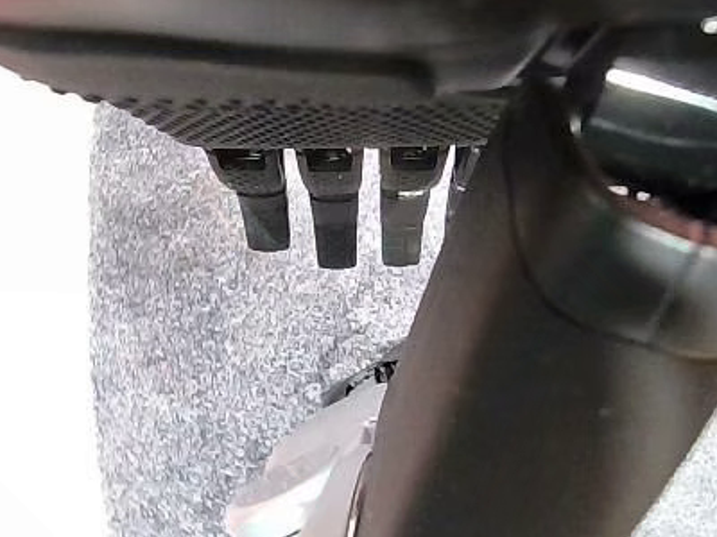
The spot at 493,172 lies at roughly 2.4 inches from the camera.
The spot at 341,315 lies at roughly 24.1 inches from the camera.
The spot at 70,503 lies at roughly 24.3 inches from the camera.
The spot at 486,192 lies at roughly 2.4 inches from the camera.
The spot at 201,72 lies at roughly 2.6 inches from the camera.
